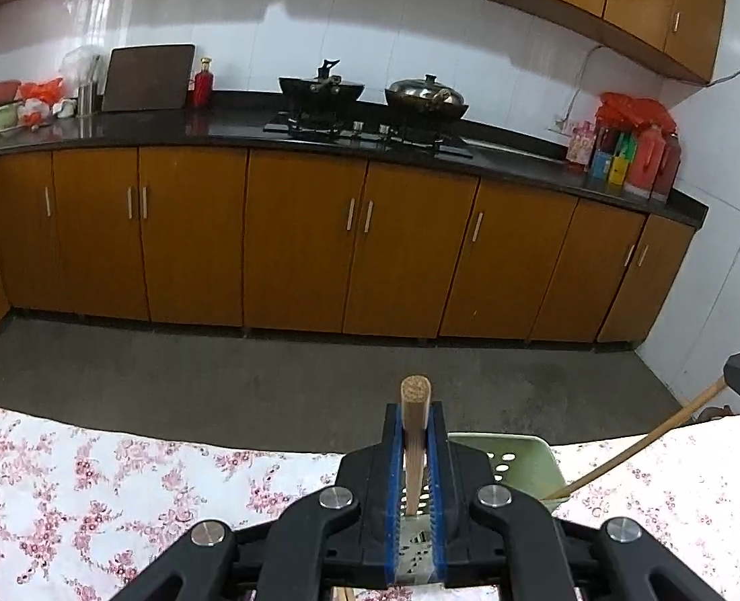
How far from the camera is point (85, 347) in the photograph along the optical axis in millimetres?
1314

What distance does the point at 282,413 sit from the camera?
1256 mm

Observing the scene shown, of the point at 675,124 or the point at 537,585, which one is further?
the point at 675,124

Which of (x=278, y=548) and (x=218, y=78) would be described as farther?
(x=218, y=78)

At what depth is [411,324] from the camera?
1576mm

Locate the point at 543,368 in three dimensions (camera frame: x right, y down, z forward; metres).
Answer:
(0.744, 0.291, 1.660)

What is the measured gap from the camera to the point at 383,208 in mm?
1320

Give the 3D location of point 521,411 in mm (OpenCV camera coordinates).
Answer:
(547, 407, 1402)

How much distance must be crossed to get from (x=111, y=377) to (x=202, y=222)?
627 millimetres

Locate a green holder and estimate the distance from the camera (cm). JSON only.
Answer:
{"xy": [528, 460], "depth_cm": 27.4}

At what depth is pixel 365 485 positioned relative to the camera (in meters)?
0.082

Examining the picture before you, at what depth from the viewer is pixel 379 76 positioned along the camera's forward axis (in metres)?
1.576

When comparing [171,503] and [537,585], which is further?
[171,503]

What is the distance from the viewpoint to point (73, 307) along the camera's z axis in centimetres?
134.9

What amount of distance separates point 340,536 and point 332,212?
1.283 meters

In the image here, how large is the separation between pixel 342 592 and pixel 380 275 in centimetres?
121.7

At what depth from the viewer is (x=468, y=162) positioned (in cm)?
128.9

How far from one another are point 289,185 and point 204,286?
47.2 cm
